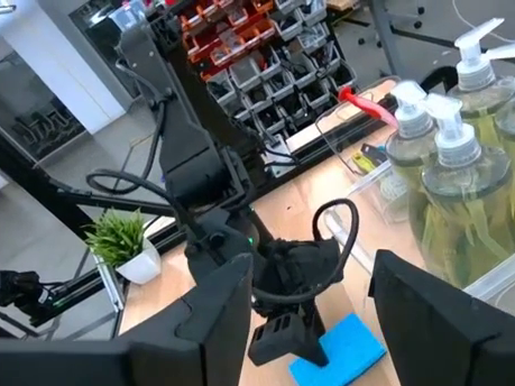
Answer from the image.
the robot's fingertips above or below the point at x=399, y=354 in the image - above
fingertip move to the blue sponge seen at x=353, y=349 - 80 millimeters to the right, 245 millimeters down, 231 millimeters forward
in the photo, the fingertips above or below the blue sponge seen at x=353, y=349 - above
